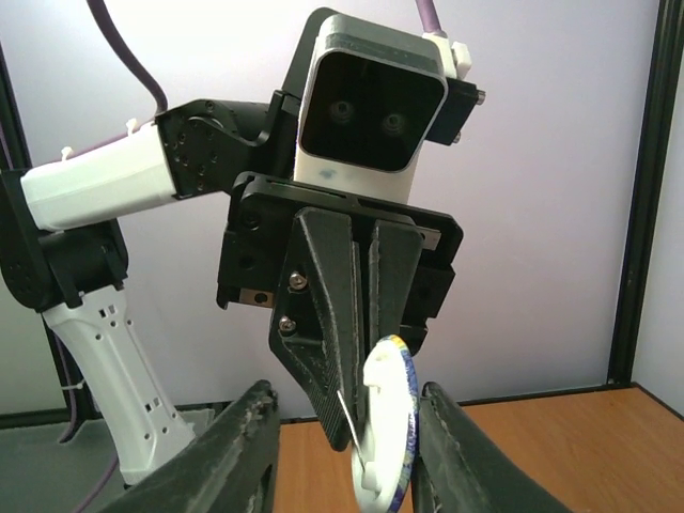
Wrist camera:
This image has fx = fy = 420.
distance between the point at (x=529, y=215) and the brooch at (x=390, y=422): 72.1 centimeters
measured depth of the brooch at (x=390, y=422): 9.4 centimeters
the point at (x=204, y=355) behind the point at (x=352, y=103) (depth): 60.6 centimeters
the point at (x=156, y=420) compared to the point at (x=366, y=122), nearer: the point at (x=366, y=122)
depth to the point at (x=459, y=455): 6.3 centimeters
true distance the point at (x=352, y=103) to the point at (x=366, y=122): 0.9 centimeters
